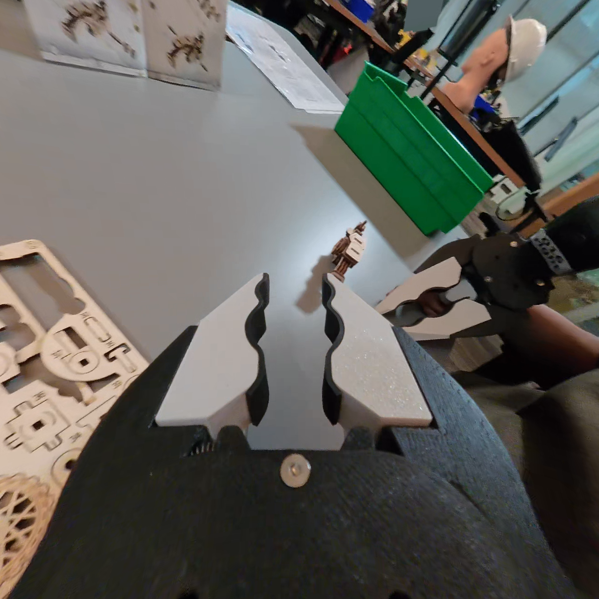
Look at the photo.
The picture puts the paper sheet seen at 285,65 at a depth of 500 millimetres.
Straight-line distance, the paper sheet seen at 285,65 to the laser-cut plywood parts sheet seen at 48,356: 631 millimetres.
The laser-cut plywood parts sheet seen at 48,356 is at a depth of 116 millimetres.
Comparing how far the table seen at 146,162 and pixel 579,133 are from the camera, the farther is pixel 579,133.
